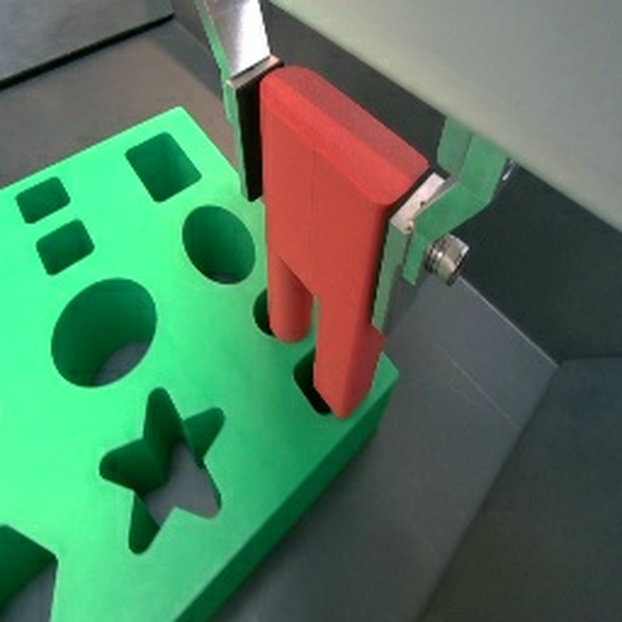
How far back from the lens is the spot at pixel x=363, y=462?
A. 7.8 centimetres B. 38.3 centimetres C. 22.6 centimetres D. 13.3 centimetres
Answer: C
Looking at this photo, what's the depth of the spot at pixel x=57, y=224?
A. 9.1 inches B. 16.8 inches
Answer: A
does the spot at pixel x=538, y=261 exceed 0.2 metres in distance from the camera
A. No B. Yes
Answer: B
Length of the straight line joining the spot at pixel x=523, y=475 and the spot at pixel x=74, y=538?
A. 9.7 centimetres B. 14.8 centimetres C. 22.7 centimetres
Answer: C
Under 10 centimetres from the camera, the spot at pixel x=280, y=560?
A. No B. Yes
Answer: A
